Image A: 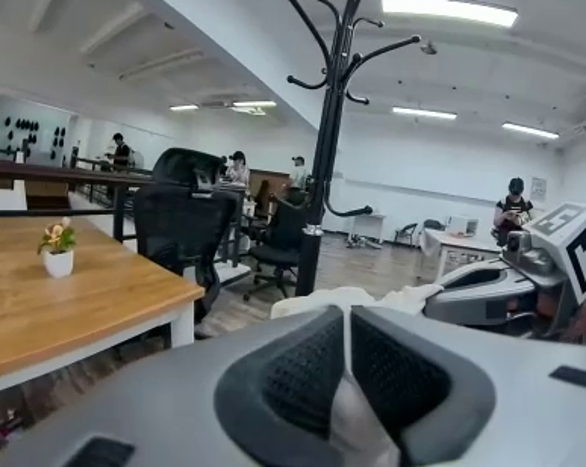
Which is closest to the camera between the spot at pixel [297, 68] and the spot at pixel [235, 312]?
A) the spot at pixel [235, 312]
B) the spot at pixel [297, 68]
A)
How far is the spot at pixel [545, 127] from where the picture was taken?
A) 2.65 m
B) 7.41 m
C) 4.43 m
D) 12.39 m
A)
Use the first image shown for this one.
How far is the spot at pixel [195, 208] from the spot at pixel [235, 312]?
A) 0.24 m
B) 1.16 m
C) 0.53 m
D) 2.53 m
B)
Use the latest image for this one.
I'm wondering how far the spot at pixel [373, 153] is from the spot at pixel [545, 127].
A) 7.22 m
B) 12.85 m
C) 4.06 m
C)
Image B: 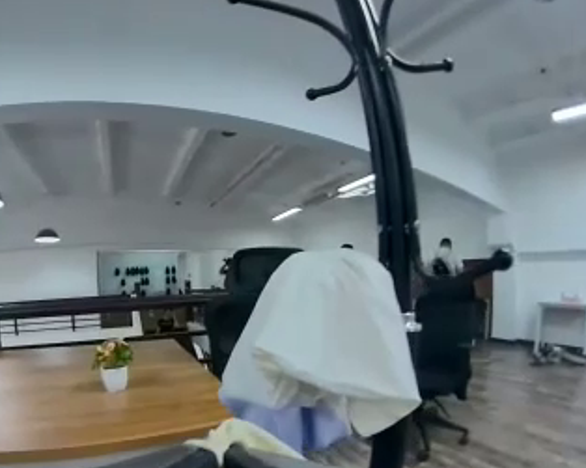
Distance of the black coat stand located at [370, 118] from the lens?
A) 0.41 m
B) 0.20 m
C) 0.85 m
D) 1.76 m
A)
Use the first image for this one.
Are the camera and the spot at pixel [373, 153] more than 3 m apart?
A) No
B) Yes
B)
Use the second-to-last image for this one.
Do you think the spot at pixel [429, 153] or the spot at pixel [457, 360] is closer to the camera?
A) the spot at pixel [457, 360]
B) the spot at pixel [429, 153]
A)
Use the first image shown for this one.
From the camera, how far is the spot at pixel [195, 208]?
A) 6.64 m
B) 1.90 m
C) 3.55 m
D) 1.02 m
D)
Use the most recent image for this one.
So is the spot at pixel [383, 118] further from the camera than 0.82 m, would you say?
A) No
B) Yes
A)
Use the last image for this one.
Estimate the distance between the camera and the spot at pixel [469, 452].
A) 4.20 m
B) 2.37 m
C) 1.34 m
C)
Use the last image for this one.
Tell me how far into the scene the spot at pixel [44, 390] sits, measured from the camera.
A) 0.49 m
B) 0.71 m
A)
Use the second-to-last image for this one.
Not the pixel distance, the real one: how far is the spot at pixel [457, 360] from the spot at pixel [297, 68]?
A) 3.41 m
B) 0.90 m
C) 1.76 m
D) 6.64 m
A)
